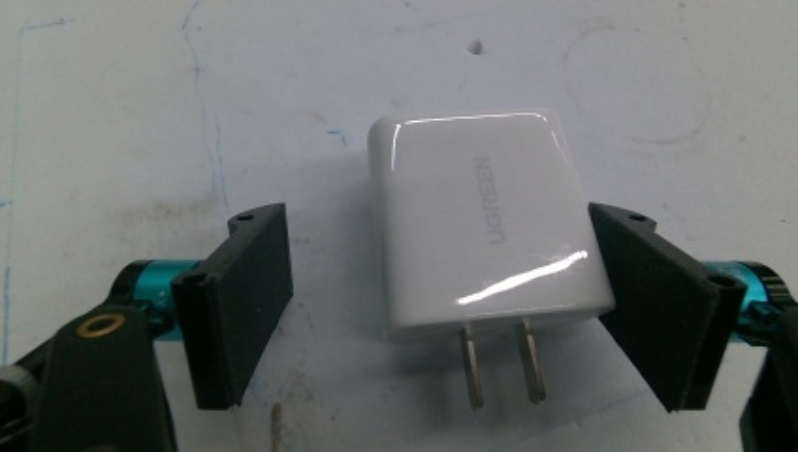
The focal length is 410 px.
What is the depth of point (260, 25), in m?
0.139
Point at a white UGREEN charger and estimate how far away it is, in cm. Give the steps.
Position in the image: (494, 264)
Opposite edges: (383, 268), (594, 244)
Size in the image = sqrt((594 - 383)**2 + (268 - 244)**2) = 212 px
True size ~ 4.0 cm
Depth = focal length * true size / size in the image = 410 * 4.0 / 212 = 7.7 cm
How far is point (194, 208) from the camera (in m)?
0.111
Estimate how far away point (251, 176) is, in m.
0.116
